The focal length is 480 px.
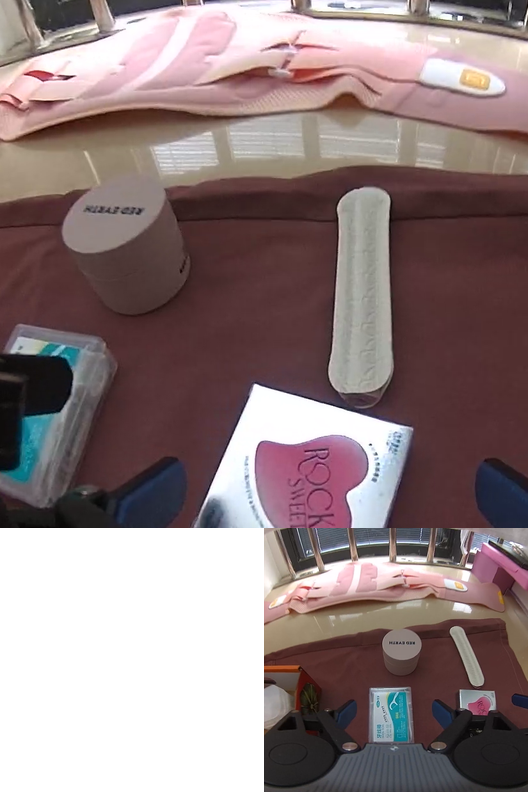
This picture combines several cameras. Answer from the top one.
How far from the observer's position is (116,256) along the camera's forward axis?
0.690 ft

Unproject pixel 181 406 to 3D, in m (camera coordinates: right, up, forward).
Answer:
(-0.037, -0.061, 0.200)

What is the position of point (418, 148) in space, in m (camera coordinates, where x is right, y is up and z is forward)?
(0.100, 0.080, 0.302)

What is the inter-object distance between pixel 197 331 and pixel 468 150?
212mm

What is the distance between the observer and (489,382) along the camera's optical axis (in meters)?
0.185

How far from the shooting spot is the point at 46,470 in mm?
169

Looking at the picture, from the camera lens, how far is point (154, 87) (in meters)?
0.395

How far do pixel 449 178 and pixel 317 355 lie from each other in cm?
12.8

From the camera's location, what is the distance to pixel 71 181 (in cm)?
34.1

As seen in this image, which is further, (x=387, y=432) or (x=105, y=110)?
(x=105, y=110)

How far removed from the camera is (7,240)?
29.4 centimetres

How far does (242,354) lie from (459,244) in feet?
0.409

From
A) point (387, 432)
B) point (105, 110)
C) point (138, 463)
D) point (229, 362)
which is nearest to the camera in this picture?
point (387, 432)

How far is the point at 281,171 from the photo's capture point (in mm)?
303

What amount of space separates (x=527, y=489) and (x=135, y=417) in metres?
0.164

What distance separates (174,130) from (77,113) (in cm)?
10.4

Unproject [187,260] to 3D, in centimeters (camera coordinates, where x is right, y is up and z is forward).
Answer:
(-4.0, 0.3, 24.9)

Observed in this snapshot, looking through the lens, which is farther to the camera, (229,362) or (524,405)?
(229,362)

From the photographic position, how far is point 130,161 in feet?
1.116

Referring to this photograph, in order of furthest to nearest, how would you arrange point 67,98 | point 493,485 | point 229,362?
point 67,98 → point 229,362 → point 493,485

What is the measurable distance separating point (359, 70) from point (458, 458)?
0.307 meters

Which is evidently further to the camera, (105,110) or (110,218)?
(105,110)

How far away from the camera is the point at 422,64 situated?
1.230 feet
